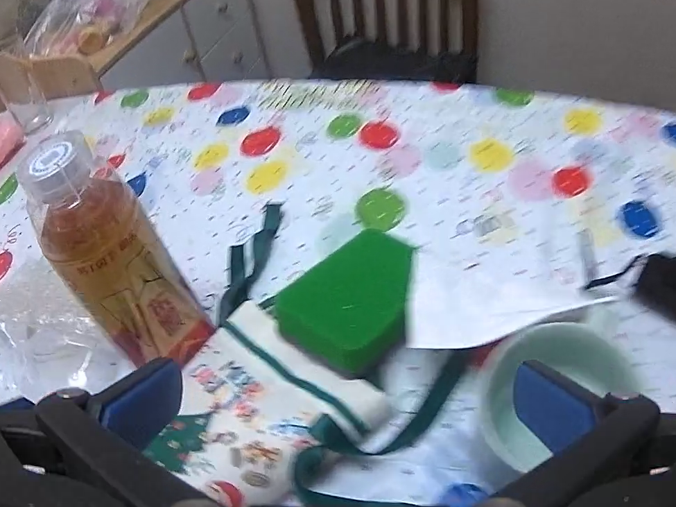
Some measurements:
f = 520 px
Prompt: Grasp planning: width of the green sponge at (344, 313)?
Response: 0.094 meters

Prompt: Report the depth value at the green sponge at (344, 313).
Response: 0.301 meters

